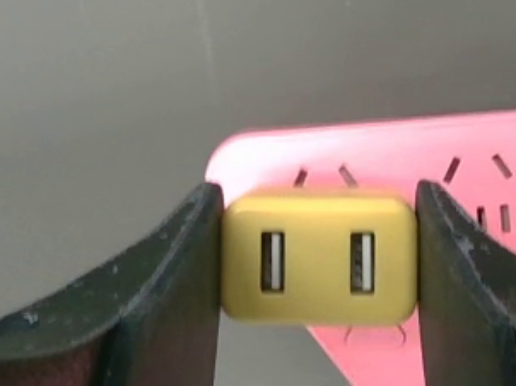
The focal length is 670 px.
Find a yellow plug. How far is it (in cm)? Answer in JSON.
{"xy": [316, 265], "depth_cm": 12.9}
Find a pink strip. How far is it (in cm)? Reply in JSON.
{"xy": [392, 147], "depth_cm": 19.6}
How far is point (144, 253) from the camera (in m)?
0.104
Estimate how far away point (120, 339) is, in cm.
7.3
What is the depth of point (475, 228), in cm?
11.9
